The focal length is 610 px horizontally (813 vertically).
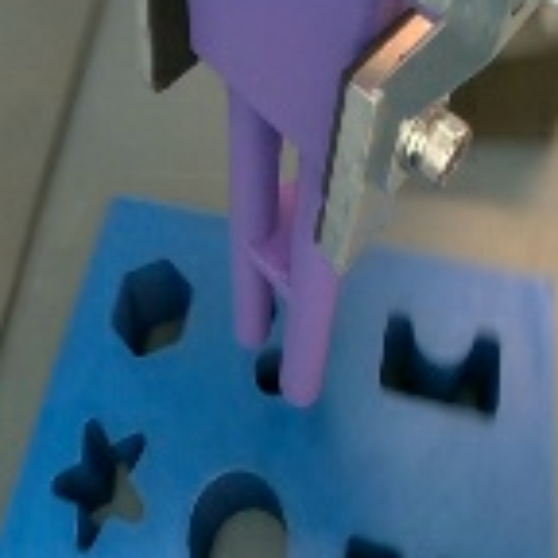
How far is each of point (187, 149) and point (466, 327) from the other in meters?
0.207

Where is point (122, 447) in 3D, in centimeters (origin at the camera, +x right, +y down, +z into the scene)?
(-7.5, 6.0, 28.3)

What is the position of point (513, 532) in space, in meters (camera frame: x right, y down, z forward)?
(0.093, 0.076, 0.253)

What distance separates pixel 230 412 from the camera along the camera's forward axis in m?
0.281

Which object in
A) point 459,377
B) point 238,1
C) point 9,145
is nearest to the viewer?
point 238,1

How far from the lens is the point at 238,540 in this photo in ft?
1.000

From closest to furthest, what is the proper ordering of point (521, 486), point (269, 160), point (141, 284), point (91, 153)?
point (269, 160)
point (521, 486)
point (141, 284)
point (91, 153)

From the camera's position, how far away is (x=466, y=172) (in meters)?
0.383

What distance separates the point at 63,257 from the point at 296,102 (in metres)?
0.283

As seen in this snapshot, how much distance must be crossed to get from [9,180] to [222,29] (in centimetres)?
28.7

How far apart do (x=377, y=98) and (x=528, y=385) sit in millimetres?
200

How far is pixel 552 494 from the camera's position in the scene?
25.8 cm

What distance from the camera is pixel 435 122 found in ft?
0.374

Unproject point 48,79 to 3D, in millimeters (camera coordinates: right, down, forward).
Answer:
(-165, -107, 417)

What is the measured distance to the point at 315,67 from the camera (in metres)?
0.127

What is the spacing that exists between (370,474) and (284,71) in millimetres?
167

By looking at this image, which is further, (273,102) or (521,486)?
(521,486)

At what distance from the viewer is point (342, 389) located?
282 mm

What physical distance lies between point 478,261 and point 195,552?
20.1 centimetres

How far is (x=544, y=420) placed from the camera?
0.886 ft

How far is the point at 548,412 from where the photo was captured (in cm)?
27.1

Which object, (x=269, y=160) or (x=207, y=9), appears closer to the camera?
(x=207, y=9)

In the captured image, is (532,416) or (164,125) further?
(164,125)
